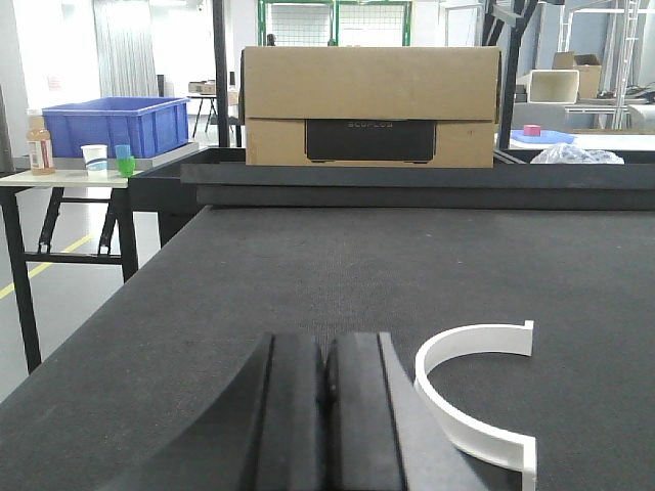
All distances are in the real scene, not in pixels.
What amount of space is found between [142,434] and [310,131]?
660 millimetres

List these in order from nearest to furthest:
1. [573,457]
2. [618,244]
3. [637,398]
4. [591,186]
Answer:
[573,457], [637,398], [618,244], [591,186]

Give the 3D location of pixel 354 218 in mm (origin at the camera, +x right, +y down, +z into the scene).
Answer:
(66, -7, 877)

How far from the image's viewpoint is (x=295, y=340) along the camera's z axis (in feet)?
0.344

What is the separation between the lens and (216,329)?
49.7 centimetres

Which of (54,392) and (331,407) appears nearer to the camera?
(331,407)

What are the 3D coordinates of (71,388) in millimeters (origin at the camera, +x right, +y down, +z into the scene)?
(-196, 133, 406)

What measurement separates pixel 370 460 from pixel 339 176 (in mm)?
848

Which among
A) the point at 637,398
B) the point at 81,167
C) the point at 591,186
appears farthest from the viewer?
the point at 81,167

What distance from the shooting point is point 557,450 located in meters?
0.331

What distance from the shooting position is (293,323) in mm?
507

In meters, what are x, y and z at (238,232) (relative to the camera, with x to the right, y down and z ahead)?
(-0.124, 0.017, 0.807)

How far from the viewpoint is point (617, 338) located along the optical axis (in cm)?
47.6

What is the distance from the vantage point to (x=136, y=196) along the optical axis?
1.308m

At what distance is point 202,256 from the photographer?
2.298 ft

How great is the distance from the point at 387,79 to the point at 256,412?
0.878 metres

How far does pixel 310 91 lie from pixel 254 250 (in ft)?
1.117

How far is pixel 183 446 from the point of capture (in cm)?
7.6

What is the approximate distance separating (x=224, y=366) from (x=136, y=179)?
3.178 ft

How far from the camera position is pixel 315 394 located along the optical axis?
0.290 ft

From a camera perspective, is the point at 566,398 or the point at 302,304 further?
the point at 302,304

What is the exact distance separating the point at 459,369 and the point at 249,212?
56.9 cm

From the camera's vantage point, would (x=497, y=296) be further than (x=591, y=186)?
No
